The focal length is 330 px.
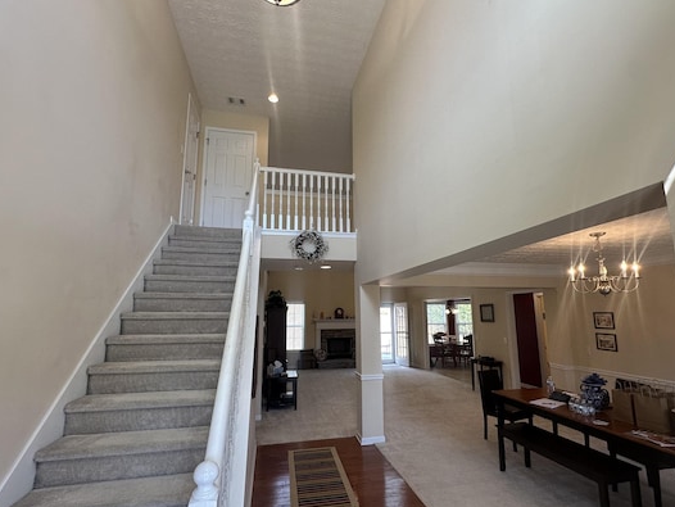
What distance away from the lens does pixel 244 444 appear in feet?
5.82

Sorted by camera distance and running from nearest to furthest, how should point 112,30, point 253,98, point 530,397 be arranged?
point 112,30, point 530,397, point 253,98

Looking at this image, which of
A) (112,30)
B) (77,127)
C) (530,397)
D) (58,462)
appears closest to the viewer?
(58,462)

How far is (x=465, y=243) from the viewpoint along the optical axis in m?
2.09

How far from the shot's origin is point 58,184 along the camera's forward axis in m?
1.99

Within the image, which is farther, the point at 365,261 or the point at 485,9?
the point at 365,261

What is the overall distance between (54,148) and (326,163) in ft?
20.5

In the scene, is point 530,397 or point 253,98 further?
point 253,98

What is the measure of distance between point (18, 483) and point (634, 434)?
13.5ft

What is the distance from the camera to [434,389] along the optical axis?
24.3 ft

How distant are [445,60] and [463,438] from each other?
4.54m

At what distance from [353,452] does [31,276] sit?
3785 millimetres

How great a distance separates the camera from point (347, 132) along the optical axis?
21.8 ft

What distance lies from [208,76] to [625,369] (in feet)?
24.9

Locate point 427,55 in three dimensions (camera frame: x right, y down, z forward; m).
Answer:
(0.76, -1.64, 2.79)

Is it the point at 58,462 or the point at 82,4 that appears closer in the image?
the point at 58,462

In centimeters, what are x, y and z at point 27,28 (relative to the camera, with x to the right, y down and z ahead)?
(-160, -116, 176)

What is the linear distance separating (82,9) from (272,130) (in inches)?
171

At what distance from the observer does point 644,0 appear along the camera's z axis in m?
1.14

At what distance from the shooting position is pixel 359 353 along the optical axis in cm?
453

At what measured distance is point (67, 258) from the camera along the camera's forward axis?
206 centimetres

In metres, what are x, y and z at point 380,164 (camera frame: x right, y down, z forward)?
(0.51, -1.03, 3.88)

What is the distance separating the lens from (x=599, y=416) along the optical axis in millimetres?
3025
